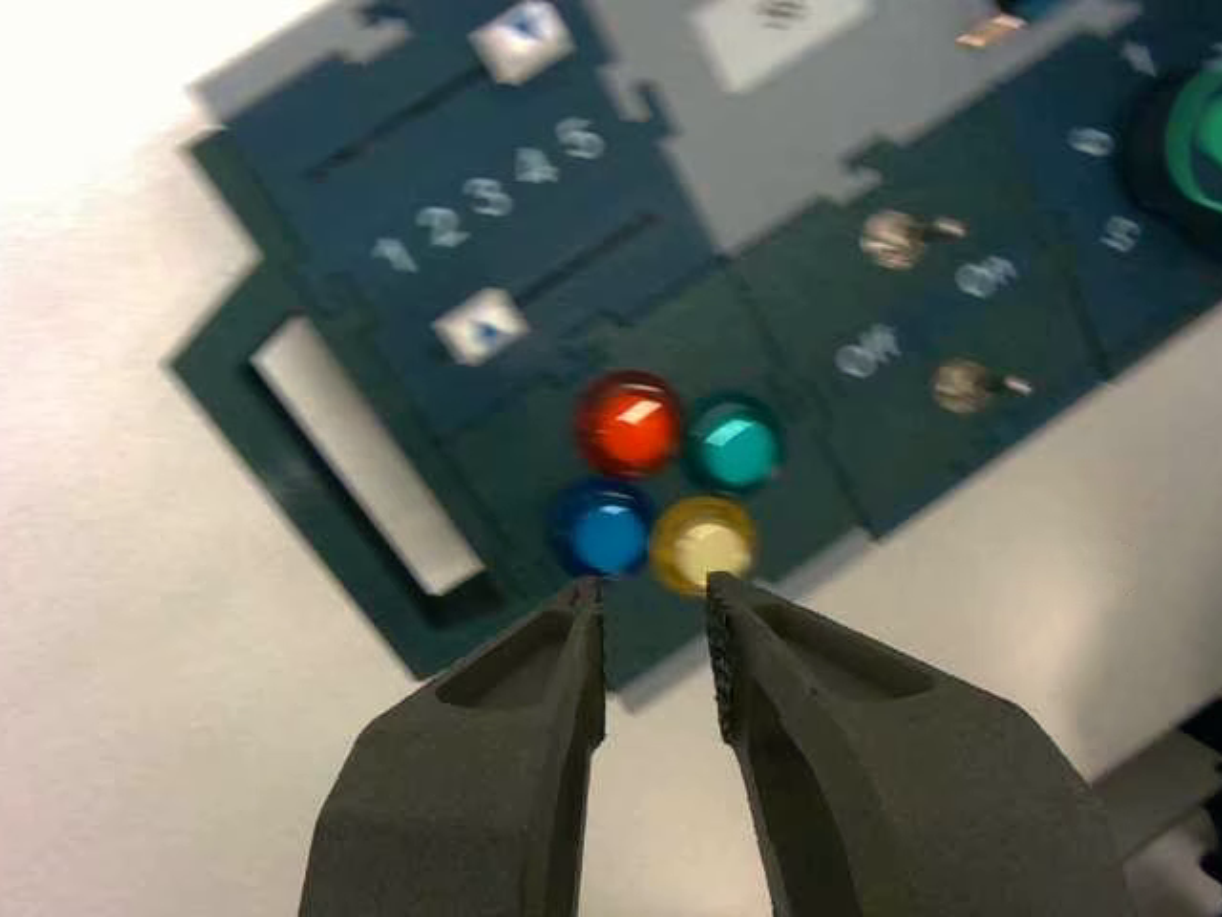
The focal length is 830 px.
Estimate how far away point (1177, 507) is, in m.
0.410
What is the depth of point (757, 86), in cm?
23.8
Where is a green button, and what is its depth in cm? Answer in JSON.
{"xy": [734, 446], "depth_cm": 24.8}
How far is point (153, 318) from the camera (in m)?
0.292
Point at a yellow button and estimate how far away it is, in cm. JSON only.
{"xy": [705, 547], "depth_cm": 25.0}
